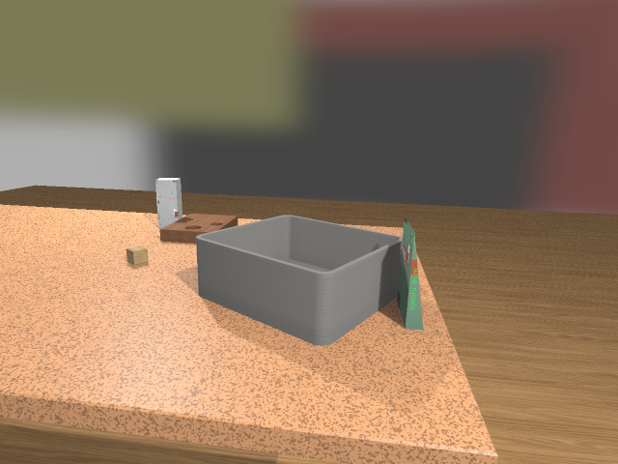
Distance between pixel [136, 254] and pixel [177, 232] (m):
0.150
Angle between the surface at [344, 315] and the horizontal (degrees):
90
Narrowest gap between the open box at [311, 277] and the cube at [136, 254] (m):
0.181
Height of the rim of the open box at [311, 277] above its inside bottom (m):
0.083
